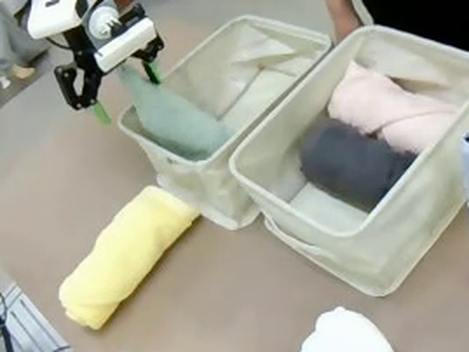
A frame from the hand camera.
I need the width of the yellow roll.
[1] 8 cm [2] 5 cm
1
